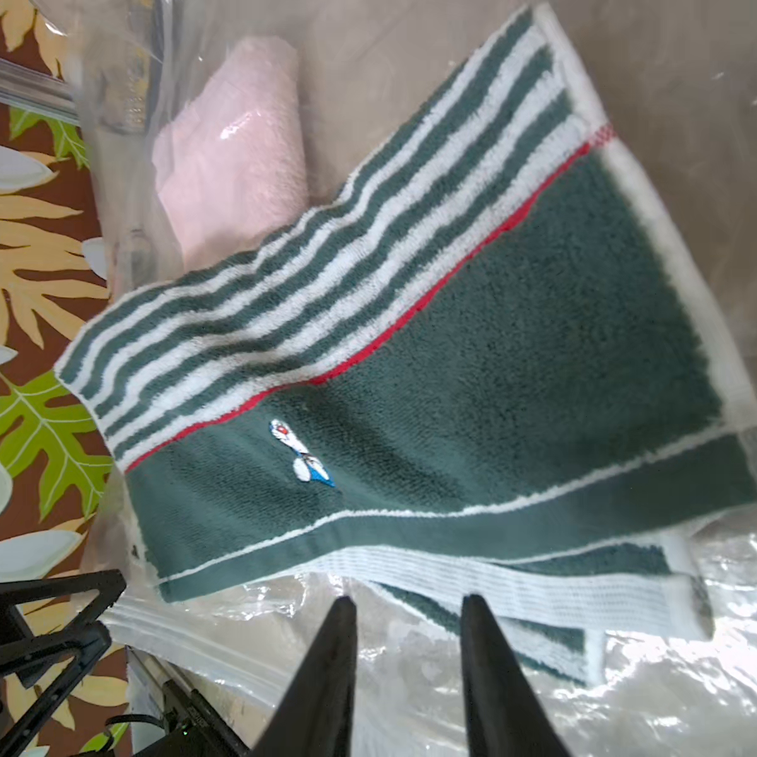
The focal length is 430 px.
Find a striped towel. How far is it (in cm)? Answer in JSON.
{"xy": [442, 400], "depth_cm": 14.4}
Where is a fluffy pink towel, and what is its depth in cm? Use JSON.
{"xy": [228, 151], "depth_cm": 25.9}
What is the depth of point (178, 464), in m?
0.249
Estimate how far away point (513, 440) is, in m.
0.127
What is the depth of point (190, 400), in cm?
22.3
